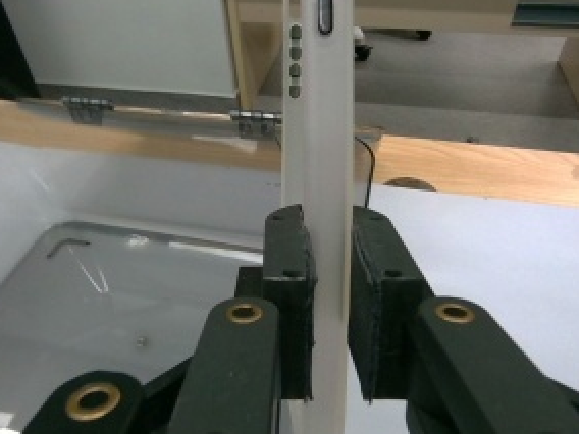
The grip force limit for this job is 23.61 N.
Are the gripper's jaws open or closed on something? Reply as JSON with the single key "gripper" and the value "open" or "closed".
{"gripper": "closed"}
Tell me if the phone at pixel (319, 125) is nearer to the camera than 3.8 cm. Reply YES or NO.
NO
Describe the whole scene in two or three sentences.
Two black jaws hold a slim white device edge-on, with small holes and a button visible along its side. To the left is a clear plastic box with metal hinges and a small L-shaped key inside, and to the right is a pale work surface. A strip of light wood runs behind them, with a grey floor and furniture in the background.
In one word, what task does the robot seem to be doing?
Handling
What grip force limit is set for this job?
23.61 N
